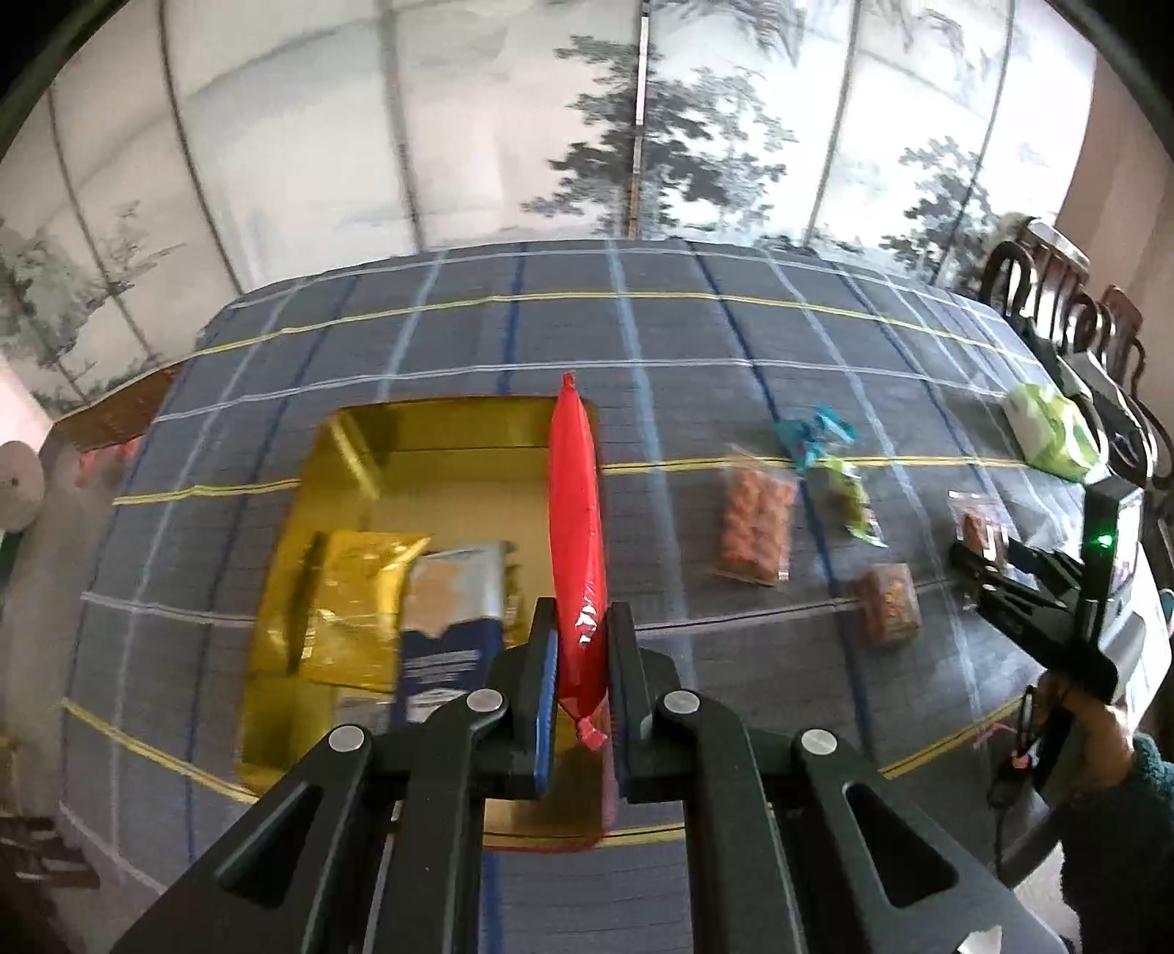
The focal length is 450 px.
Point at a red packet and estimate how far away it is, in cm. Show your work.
Pixel: (577, 534)
Endpoints: (551, 562), (603, 559)
Size in pixels = sqrt((603 - 551)^2 + (562 - 559)^2) = 52 px
Real size: about 1.4 cm
Distance = focal length * real size / size in pixels = 450 * 1.4 / 52 = 12.1 cm
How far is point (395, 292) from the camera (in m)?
0.430
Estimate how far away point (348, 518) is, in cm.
26.9
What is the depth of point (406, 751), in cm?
6.7
